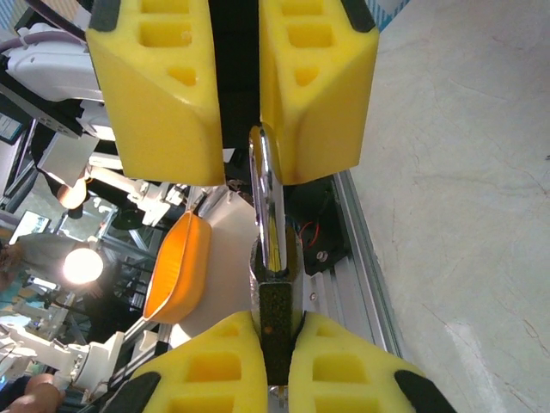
Between the surface at 474,144 and the surface at 94,212, the distance is 368 cm.
The surface at 445,141 and the surface at 211,309 are 46 cm apart.
Between the surface at 211,309 and the surface at 24,225, the greater distance from the camera belongs to the surface at 24,225.
Comparing how far the surface at 445,141 and the surface at 94,212 are from the camera, the farther is the surface at 94,212.
Of the surface at 460,381 and the surface at 474,144, the one farther from the camera is the surface at 474,144.
